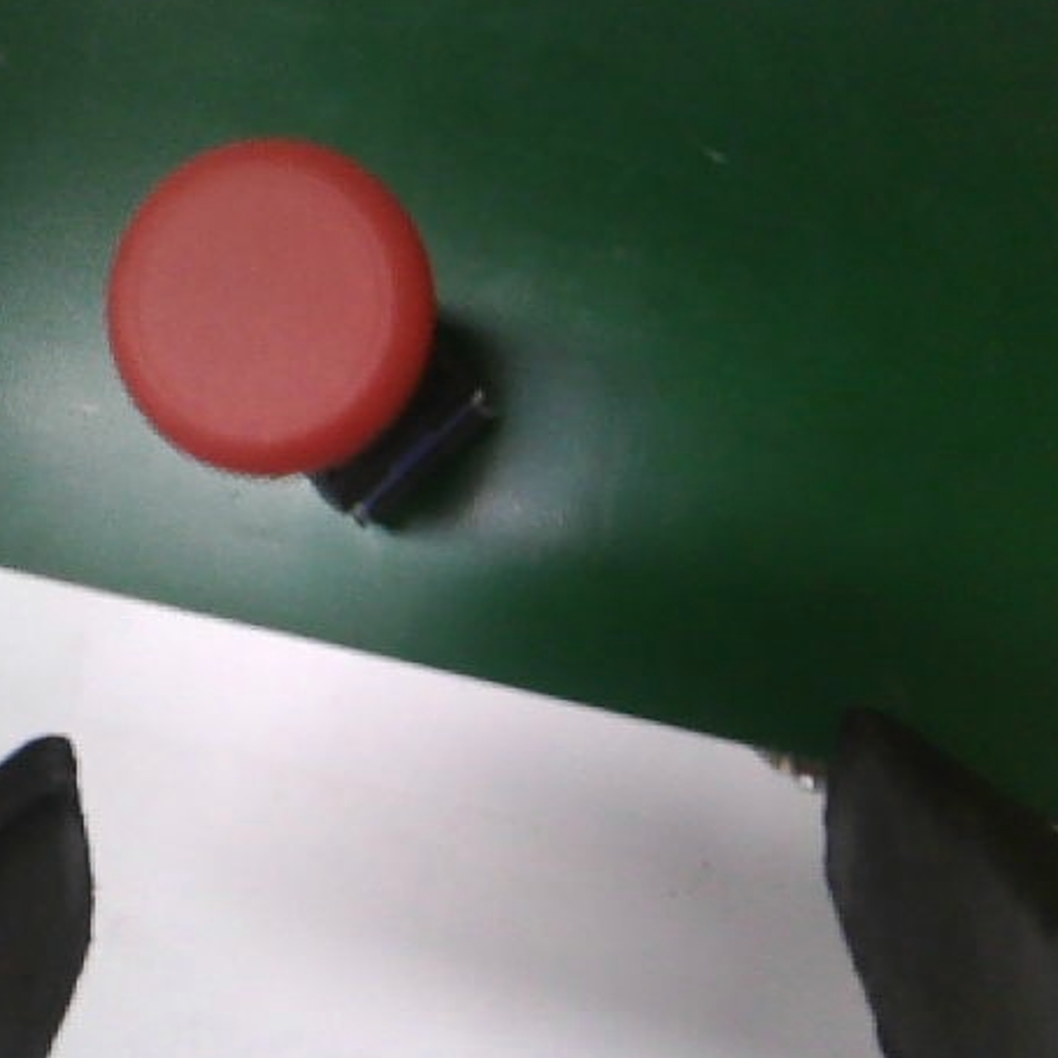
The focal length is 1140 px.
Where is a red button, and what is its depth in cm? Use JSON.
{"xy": [273, 289], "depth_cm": 11.4}
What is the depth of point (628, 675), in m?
0.198
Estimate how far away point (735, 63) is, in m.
0.202
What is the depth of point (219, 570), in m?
0.205
